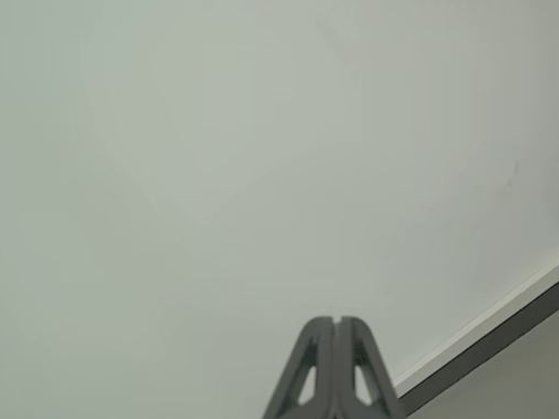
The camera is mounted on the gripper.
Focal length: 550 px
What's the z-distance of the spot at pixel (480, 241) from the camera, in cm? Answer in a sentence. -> From the lens, the spot at pixel (480, 241) is about 68.6 centimetres away.
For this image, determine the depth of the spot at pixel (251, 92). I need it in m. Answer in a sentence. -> In this image, the depth of the spot at pixel (251, 92) is roughly 0.631 metres.
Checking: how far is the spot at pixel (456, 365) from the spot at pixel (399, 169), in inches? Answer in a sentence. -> From the spot at pixel (456, 365) to the spot at pixel (399, 169) it is 12.6 inches.
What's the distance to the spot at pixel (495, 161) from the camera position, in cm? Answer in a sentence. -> The spot at pixel (495, 161) is at a depth of 64.2 centimetres.
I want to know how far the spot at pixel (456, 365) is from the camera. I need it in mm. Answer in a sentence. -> In camera coordinates, the spot at pixel (456, 365) has a depth of 763 millimetres.
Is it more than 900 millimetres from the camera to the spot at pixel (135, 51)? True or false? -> False
